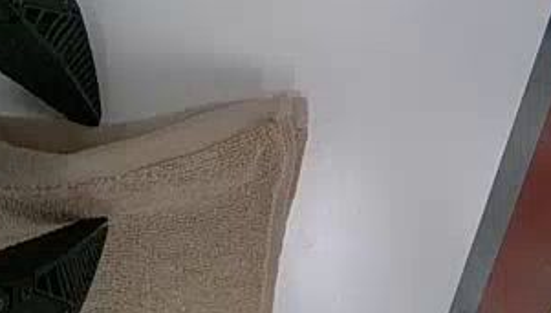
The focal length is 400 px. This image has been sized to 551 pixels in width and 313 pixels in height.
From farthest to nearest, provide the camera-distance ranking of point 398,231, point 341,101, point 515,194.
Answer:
point 515,194
point 398,231
point 341,101

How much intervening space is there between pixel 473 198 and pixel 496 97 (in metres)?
0.088

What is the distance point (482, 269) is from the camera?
2.051 m

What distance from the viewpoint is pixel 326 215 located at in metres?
0.281

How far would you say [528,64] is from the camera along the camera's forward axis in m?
0.308

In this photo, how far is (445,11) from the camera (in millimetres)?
255

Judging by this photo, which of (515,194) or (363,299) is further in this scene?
(515,194)

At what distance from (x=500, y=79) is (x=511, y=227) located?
2043 mm

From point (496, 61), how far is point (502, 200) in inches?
72.97

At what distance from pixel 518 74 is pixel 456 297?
2.024 metres

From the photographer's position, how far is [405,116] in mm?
274

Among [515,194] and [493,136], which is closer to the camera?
[493,136]

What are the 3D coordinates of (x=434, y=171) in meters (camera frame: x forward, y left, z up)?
(0.308, -0.120, -0.011)

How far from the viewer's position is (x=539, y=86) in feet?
5.590

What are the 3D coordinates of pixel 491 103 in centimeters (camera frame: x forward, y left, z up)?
(30.6, -16.2, 4.0)

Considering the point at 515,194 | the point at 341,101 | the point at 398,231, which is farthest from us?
the point at 515,194

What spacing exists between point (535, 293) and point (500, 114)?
268.6 centimetres

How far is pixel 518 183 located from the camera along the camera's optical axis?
1909 millimetres

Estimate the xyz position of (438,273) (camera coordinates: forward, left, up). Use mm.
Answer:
(363, -145, -105)

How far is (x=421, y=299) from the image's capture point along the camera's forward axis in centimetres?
36.7

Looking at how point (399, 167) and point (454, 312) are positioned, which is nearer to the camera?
point (399, 167)

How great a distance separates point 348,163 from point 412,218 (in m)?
0.085

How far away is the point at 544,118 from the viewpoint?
1811mm
